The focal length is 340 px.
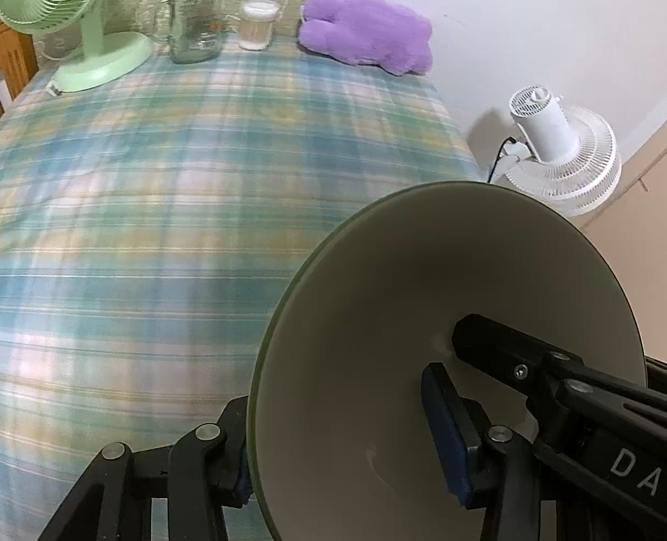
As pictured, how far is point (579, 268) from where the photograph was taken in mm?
92

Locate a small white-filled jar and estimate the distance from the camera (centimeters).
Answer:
(258, 27), 39.6 centimeters

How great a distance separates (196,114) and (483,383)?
37.9 cm

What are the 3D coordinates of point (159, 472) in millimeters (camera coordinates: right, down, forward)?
(-43, 48, 62)

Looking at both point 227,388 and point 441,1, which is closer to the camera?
point 227,388

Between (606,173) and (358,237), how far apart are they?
0.663 m

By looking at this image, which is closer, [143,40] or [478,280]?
[478,280]

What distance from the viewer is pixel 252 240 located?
0.271 meters

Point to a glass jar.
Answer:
(196, 18)

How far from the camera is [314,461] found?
0.082m

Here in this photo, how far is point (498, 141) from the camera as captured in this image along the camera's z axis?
75.9 centimetres

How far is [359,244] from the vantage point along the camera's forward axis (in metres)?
0.084

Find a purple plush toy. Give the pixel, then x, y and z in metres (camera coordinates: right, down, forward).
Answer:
[366,34], at (0.045, -0.365, 0.421)

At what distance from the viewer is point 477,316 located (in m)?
0.115

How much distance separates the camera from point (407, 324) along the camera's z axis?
0.377ft

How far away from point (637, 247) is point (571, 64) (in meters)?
0.642

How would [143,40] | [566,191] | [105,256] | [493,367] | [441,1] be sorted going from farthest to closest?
[566,191], [441,1], [143,40], [105,256], [493,367]

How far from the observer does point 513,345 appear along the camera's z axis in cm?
9.5

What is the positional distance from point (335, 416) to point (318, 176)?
10.46 inches

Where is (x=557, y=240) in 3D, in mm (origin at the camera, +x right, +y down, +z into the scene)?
(74, -11, 93)
